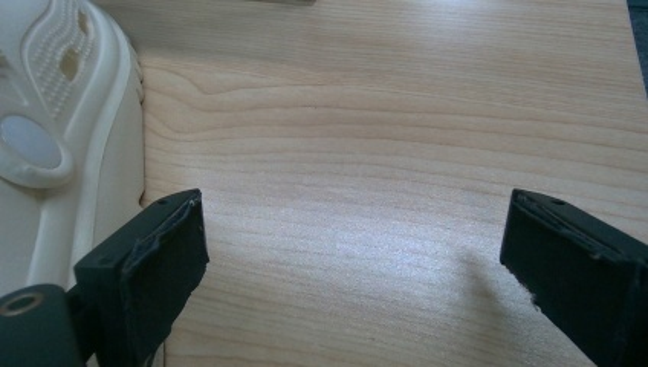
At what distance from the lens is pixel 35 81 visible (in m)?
0.11

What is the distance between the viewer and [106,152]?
0.12 meters

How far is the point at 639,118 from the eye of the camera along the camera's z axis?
0.13 metres

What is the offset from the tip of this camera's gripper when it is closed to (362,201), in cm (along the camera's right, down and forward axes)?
(0.7, -0.2, 1.7)

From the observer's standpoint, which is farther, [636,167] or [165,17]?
[165,17]

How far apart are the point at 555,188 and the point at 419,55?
0.09 m

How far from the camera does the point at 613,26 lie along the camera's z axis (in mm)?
157

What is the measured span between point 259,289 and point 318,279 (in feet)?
0.07

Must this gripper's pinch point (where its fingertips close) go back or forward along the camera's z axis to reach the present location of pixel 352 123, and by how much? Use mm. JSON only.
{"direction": "forward", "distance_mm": 35}

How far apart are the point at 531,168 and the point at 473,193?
2.6 cm

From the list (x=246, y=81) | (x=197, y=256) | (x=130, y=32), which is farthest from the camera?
(x=130, y=32)

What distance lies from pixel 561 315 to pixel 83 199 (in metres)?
0.13

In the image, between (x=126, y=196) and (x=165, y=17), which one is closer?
(x=126, y=196)

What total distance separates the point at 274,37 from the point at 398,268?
0.14 metres

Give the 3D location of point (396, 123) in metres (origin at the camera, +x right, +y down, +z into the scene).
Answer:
(0.032, -0.027, 0.144)

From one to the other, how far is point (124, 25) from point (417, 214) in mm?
208

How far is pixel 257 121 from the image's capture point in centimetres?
15.3

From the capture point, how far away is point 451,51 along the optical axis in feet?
0.53

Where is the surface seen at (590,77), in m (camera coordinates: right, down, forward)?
(0.118, -0.047, 0.145)

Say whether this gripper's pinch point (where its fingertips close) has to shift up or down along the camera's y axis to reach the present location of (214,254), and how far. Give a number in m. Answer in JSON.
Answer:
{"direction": "down", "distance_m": 0.018}

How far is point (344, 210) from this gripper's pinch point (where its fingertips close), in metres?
0.02

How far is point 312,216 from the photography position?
129mm

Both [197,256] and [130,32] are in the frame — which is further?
[130,32]

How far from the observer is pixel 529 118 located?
139 millimetres

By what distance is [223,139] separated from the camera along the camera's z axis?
15.1 centimetres

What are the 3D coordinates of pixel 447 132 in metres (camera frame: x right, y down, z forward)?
(0.052, -0.022, 0.140)

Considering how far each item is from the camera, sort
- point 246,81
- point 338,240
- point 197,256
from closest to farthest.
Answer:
1. point 197,256
2. point 338,240
3. point 246,81
